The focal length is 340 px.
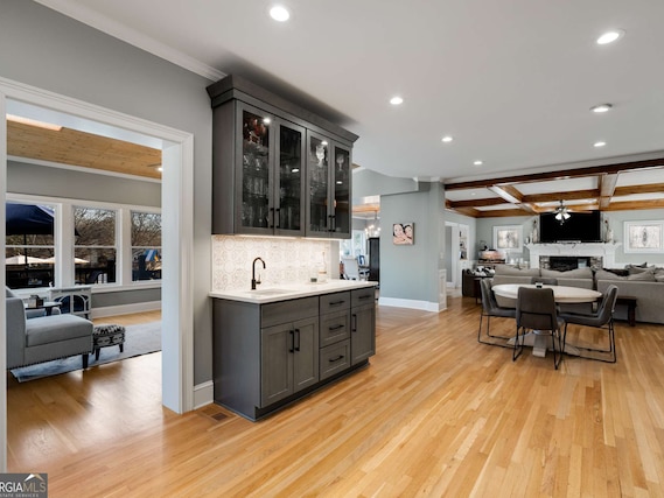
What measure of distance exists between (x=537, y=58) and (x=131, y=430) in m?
4.00

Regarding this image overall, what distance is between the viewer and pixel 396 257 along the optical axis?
24.3 ft

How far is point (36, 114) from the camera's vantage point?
212cm

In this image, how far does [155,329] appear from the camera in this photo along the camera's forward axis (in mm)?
5470

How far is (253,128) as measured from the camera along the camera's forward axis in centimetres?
282

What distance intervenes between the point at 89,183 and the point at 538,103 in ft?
23.6

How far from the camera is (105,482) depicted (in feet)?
6.29

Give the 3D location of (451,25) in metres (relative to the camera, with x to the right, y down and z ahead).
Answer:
(0.76, -1.43, 2.14)

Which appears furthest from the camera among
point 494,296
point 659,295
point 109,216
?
point 109,216

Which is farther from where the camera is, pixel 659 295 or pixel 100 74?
pixel 659 295

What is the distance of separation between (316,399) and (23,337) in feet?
9.36

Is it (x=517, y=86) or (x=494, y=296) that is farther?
(x=494, y=296)

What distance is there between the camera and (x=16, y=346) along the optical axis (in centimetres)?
335

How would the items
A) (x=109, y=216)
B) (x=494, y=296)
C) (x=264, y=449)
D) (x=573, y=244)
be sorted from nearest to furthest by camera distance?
1. (x=264, y=449)
2. (x=494, y=296)
3. (x=109, y=216)
4. (x=573, y=244)

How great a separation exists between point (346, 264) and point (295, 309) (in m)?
7.07

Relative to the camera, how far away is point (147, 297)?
285 inches

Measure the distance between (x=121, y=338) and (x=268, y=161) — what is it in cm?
291

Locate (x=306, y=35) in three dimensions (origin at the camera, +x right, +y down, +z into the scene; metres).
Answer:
(-0.17, -1.44, 2.31)

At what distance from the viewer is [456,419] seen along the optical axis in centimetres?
252

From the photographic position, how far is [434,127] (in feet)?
13.0

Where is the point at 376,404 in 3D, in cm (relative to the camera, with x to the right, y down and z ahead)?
(37, 127, 279)

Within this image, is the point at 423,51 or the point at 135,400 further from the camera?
the point at 135,400

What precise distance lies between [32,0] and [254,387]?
2.70 m
